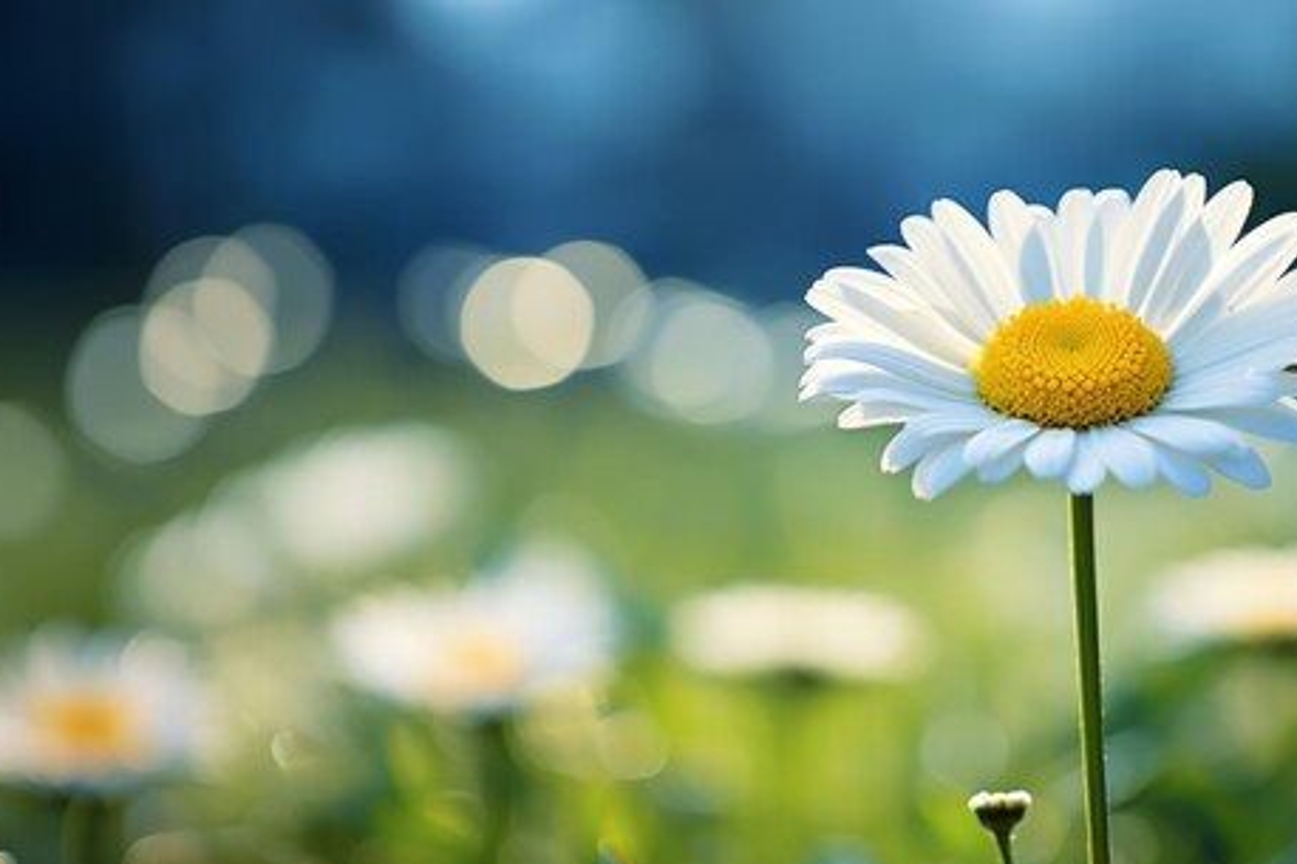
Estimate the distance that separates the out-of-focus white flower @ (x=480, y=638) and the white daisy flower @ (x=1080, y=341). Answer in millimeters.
Somewhere around 158 mm.
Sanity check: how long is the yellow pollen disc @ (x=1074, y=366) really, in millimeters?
It's 17 mm long.
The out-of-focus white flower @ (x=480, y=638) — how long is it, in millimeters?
around 35 mm
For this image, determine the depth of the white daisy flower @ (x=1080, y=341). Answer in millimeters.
Approximately 274 mm.
